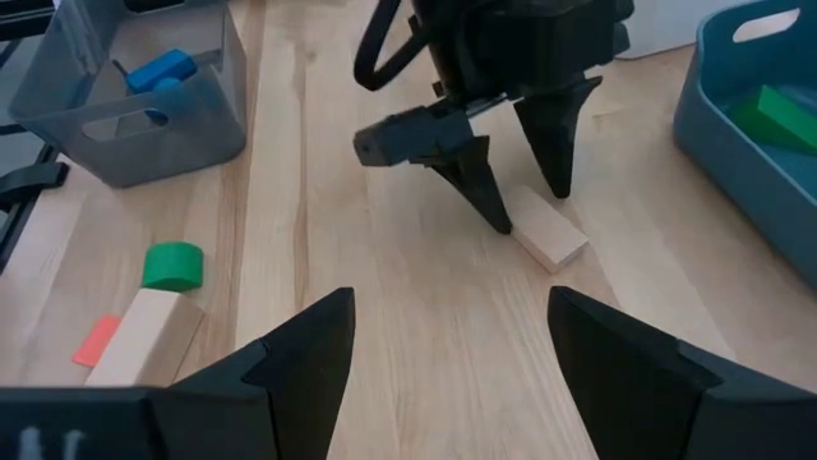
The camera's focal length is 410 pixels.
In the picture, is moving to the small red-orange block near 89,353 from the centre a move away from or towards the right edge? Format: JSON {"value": "away from"}
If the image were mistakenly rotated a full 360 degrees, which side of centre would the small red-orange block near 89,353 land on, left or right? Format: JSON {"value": "left"}
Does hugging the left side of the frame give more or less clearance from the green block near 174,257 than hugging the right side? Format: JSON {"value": "less"}
